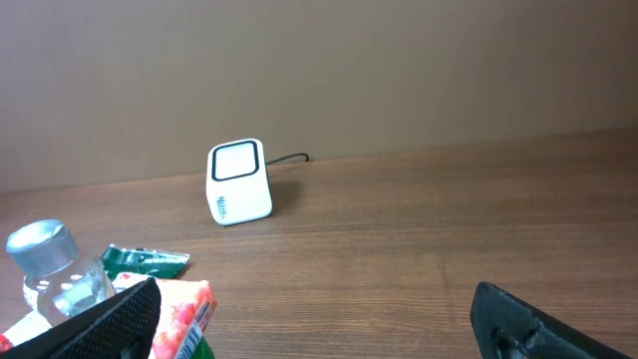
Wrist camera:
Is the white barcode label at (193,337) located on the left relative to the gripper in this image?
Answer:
Yes
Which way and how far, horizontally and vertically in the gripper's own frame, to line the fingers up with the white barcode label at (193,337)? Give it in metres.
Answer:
Left: 0.074 metres; down: 0.096 metres
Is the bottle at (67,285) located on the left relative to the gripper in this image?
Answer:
Yes
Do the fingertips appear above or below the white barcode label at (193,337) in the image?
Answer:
Above
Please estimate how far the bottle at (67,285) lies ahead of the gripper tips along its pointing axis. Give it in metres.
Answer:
0.087 metres
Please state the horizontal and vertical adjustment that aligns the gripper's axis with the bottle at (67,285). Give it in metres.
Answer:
Left: 0.162 metres; down: 0.078 metres
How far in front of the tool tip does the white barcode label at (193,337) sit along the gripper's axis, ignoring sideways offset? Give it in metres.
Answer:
0.064 metres
